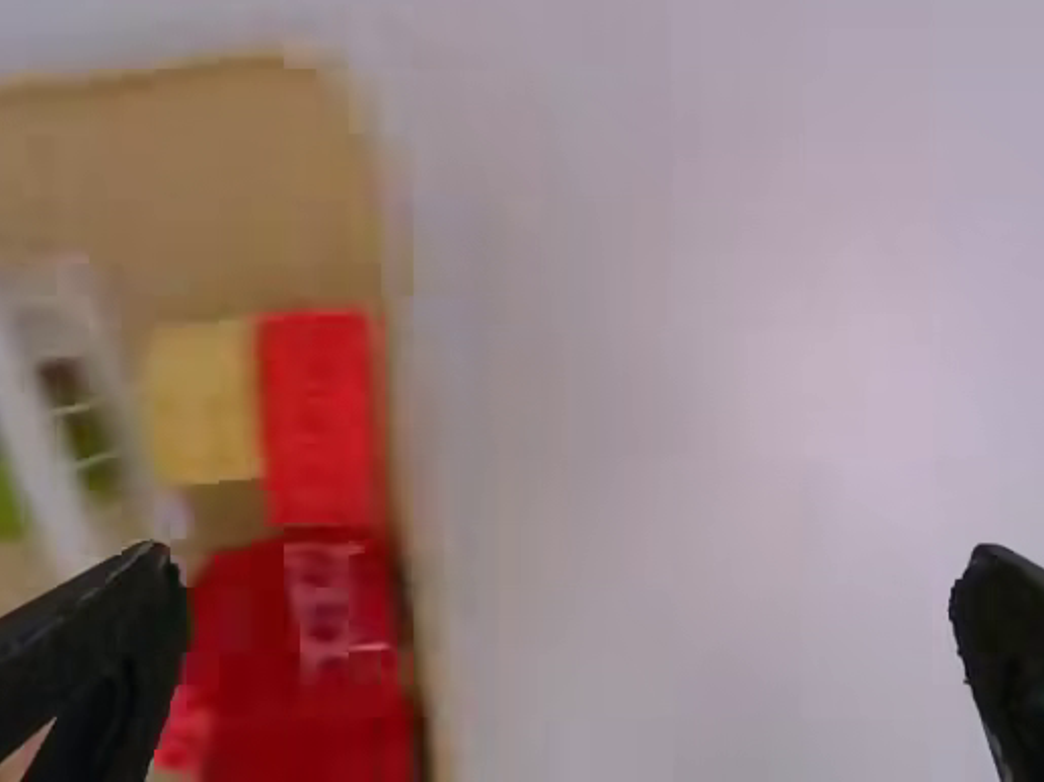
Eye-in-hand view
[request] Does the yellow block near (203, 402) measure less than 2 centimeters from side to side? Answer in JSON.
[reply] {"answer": false}
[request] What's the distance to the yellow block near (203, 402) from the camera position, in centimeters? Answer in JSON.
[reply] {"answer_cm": 22.9}
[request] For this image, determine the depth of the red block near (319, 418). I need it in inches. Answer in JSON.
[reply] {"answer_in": 9.2}
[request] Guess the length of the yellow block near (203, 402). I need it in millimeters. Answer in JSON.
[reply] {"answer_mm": 48}
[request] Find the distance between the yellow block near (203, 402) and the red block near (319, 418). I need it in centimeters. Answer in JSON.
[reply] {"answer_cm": 3.3}
